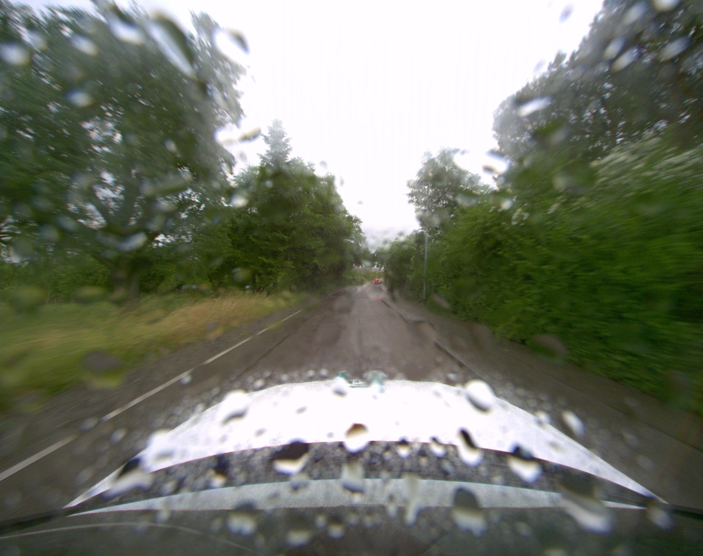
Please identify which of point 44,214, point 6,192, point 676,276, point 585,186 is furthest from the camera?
point 44,214

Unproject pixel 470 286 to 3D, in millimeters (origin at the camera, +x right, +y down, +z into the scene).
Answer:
(3637, 261, 8137)

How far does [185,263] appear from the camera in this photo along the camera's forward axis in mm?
10349

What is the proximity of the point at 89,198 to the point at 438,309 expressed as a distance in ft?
36.8

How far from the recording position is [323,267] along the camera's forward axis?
18457 millimetres

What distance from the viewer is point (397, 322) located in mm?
9443

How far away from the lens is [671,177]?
3713 mm

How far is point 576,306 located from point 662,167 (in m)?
2.10

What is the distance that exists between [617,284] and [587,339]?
38.1 inches

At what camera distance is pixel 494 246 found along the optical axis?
23.6 ft

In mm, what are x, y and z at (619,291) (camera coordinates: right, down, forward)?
(3619, 178, 3554)

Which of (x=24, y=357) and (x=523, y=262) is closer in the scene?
(x=24, y=357)

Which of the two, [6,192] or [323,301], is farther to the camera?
[323,301]

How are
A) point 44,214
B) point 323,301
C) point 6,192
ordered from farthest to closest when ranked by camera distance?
point 323,301 → point 44,214 → point 6,192

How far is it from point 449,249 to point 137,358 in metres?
9.29

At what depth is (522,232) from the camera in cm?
600

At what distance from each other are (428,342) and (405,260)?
16.5 metres

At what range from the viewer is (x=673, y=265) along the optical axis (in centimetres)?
308

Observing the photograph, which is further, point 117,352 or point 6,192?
point 6,192

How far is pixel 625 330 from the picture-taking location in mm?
3469

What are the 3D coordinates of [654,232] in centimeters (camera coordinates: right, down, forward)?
(406, -60, 352)

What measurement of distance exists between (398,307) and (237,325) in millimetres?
8157

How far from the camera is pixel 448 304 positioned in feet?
33.4
